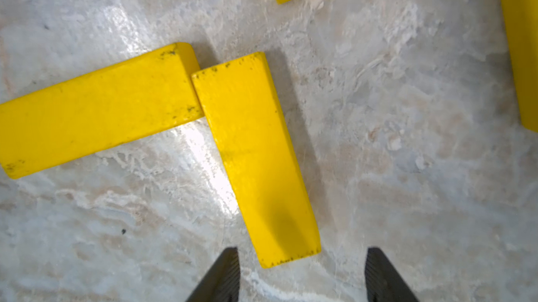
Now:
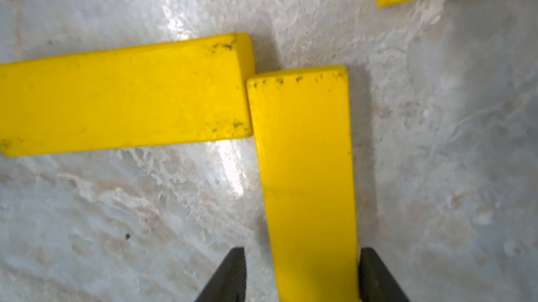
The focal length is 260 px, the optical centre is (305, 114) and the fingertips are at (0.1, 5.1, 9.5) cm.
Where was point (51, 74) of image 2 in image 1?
[41, 102]
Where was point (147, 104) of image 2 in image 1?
[120, 109]
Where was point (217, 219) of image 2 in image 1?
[195, 197]
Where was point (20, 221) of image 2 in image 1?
[28, 242]
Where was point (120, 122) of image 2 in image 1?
[101, 127]
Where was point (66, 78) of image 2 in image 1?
[53, 103]
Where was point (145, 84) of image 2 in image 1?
[116, 93]
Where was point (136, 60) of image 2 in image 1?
[105, 77]
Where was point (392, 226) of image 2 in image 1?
[331, 167]
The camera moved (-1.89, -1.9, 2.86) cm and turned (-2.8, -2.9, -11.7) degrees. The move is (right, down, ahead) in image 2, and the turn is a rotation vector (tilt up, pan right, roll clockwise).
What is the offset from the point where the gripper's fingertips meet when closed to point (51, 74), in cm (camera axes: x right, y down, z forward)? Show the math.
Same point in image 1: (41, 102)
Lens distortion: small
With the camera's turn undone = (41, 102) rotated by (2.8, 2.9, 11.7) degrees = (73, 40)
Shift in y = 40 - 74 = -34 px
Pixels from centre = 40 - 114 = -74 px
Depth = (focal length · move down - pixels from centre · move ahead) / shift = (260 · (-1.9) - (-74) · 2.86) / (-34) = (-494 - (-211.64)) / (-34) = -282.36 / (-34) = 8.3 cm
Right of the camera = (x - centre x) · depth / focal length = (51 - 305) · 8.3 / 260 = -8.1 cm
Down from the camera = (y - centre y) · depth / focal length = (74 - 114) · 8.3 / 260 = -1.3 cm
Offset = (right, down, depth) - fingertips = (-8.1, -1.3, 8.3) - (0.1, 5.1, 9.5) = (-8.2, -6.4, -1.2) cm
Is that point where the fingertips would close? no
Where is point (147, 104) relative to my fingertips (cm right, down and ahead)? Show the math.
Same point in image 1: (120, 109)
Lens distortion: small
With the camera's turn undone = (120, 109) rotated by (2.8, 2.9, 11.7) degrees = (144, 62)
Shift in y = 62 - 104 = -42 px
Pixels from centre = 62 - 114 = -52 px
Depth = (focal length · move down - pixels from centre · move ahead) / shift = (260 · (-1.9) - (-52) · 2.86) / (-42) = (-494 - (-148.72)) / (-42) = -345.28 / (-42) = 8.2 cm
Right of the camera = (x - centre x) · depth / focal length = (147 - 305) · 8.2 / 260 = -5.0 cm
Down from the camera = (y - centre y) · depth / focal length = (104 - 114) · 8.2 / 260 = -0.3 cm
Offset = (right, down, depth) - fingertips = (-5.0, -0.3, 8.2) - (0.1, 5.1, 9.5) = (-5.1, -5.4, -1.3) cm
Is that point where the fingertips would close? no
